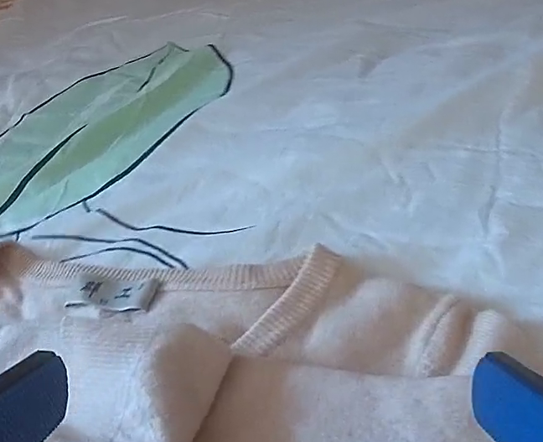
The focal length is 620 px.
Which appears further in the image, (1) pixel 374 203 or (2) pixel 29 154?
(2) pixel 29 154

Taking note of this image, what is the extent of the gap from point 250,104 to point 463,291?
0.742 ft

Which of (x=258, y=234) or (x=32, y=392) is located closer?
(x=32, y=392)

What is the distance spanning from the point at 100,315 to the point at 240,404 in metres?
0.096

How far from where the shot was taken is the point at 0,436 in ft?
0.326

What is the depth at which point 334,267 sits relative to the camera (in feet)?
0.904

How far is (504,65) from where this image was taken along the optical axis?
39.5 centimetres

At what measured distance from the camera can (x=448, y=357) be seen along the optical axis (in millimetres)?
226

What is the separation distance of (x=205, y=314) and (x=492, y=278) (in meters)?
0.126

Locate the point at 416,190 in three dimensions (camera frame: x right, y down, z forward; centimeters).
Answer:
(7.5, -1.6, 31.9)

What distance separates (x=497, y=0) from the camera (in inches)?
19.31

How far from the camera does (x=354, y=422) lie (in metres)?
0.212

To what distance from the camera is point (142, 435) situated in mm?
218

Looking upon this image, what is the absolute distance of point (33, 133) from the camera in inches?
20.53

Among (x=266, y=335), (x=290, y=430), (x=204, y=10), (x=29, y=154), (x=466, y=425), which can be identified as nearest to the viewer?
(x=466, y=425)

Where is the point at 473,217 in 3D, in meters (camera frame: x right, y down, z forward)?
(0.098, -0.002, 0.294)

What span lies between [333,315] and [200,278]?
0.069 meters

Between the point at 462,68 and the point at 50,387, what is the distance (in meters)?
0.362

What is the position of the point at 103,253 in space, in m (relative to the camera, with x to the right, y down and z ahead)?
(-0.093, 0.018, 0.339)

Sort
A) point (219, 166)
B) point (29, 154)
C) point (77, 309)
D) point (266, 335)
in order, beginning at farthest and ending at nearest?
point (29, 154) → point (219, 166) → point (77, 309) → point (266, 335)

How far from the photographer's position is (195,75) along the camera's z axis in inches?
19.45

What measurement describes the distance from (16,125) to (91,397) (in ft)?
1.241

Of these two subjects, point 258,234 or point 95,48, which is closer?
point 258,234
